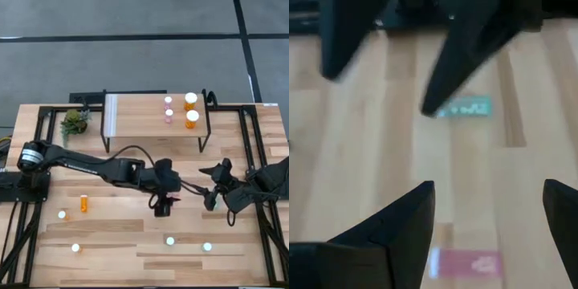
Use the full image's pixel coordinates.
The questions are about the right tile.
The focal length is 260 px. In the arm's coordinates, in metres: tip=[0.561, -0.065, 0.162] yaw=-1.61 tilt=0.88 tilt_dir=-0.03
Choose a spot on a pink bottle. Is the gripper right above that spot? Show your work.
Pink bottle: at (462, 262)
Spot straight below the gripper: (480, 251)
Error right in the image ≈ -0.016 m
Error up in the image ≈ -0.010 m
Image right, in the arm's axes = (cos(yaw), sin(yaw)) = (cos(-1.61), sin(-1.61)) = (-0.039, -0.999)
Image up, in the arm's axes = (-sin(yaw), cos(yaw)) = (0.999, -0.039)
Move = error right × image right + error up × image up = -0.016 × (-0.039, -0.999) + (-0.010) × (0.999, -0.039) = (-0.009, 0.016) m
Goal = tip + move = (0.561, -0.065) + (-0.009, 0.016) = (0.552, -0.049) m
Length of the move = √((-0.009)² + 0.016²) = 0.018 m
Lined up (within 0.02 m)? 0.018 < 0.02, so yes
